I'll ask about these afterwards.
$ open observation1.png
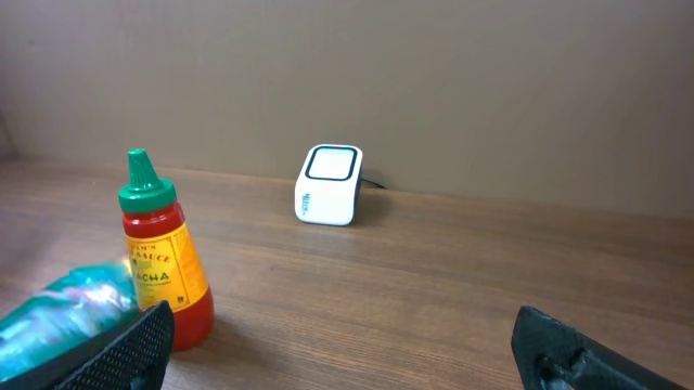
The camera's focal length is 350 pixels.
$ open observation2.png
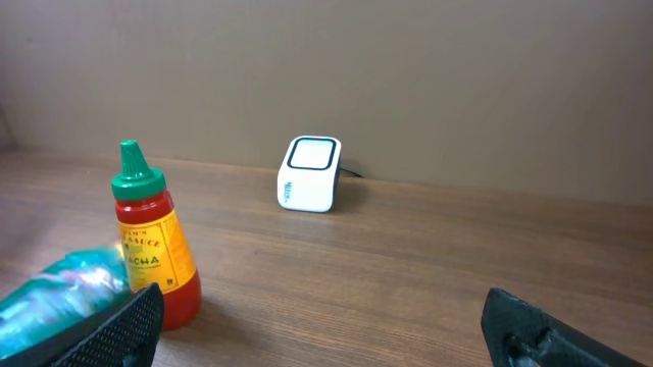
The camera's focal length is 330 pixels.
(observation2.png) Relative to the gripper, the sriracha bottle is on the left.
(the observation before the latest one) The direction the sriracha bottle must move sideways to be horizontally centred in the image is right.
